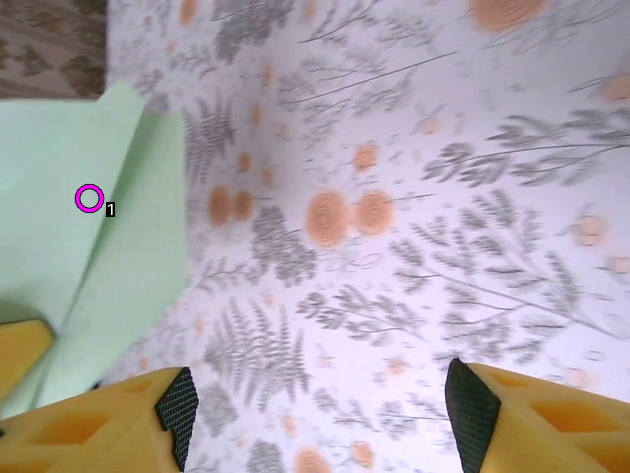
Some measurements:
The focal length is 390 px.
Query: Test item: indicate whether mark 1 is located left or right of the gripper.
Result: left
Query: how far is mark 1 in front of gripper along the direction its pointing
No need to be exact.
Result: 12 centimetres
